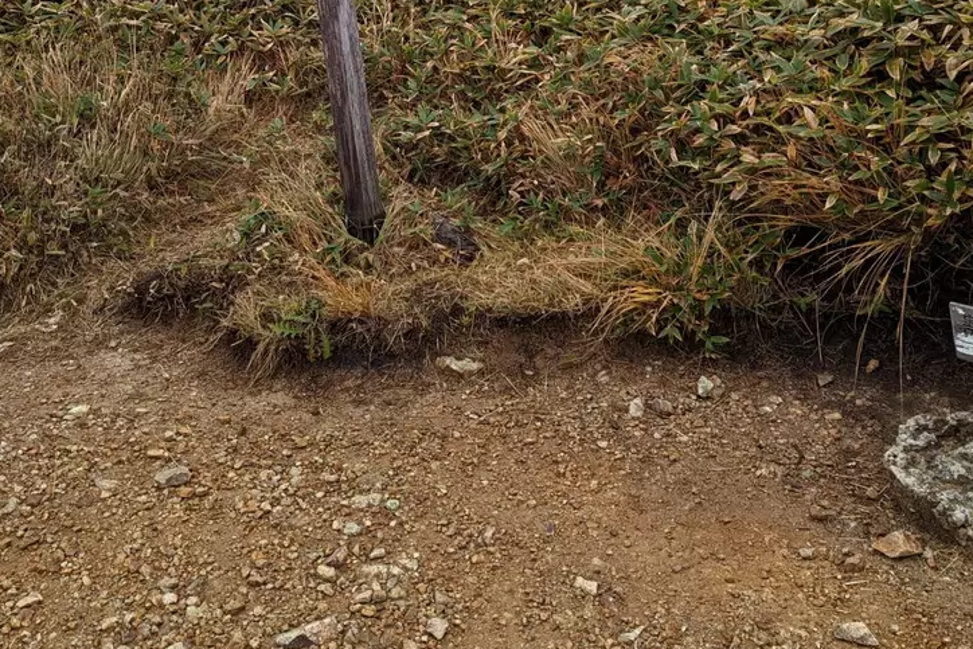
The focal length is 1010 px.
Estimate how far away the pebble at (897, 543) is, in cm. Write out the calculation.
Edges: (872, 549), (920, 542)
Actual span ≈ 14.1 cm
Span in pixels = √((920 − 872)² + (549 − 542)²) = 49 px
Distance = focal length × actual span / span in pixels = 1010 × 14.1 / 49 = 290.6 cm
